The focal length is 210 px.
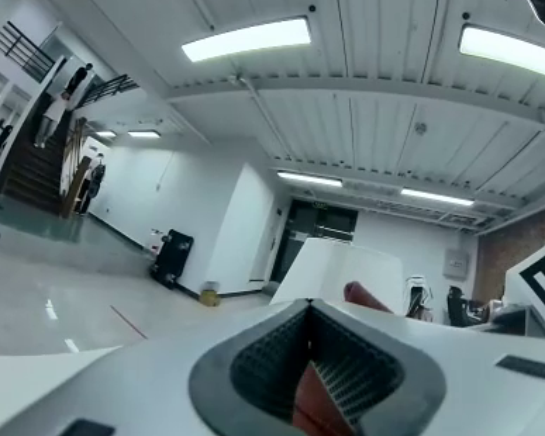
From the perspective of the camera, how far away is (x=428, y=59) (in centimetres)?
117.5

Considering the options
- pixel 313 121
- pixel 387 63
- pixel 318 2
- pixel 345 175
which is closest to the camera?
pixel 318 2

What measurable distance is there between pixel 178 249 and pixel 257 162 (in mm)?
2007

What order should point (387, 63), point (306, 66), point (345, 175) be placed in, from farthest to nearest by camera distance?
point (345, 175) > point (306, 66) > point (387, 63)

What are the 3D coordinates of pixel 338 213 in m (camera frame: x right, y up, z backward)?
(1.590, 0.106, -4.938)

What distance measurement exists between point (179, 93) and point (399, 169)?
3552 mm

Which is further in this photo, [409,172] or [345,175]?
[345,175]

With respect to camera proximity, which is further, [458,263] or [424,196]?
[458,263]

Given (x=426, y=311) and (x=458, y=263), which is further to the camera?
(x=458, y=263)

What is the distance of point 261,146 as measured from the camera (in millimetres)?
3757

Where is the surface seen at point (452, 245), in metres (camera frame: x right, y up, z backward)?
(4.051, -0.726, -3.799)

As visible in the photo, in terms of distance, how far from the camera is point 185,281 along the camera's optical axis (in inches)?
129.14

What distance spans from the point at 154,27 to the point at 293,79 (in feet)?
5.689

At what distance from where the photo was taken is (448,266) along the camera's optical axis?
375.5cm

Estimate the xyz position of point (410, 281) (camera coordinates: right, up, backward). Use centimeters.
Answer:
(113.7, -56.8, -152.9)

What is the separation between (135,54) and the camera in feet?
7.066

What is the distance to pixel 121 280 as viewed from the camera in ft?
8.875

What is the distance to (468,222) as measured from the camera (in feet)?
11.200

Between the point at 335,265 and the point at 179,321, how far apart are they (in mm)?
2667

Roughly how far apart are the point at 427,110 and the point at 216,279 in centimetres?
373.1

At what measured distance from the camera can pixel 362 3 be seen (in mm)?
1005

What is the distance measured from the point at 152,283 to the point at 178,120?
2751 mm

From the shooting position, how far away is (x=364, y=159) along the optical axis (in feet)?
10.177
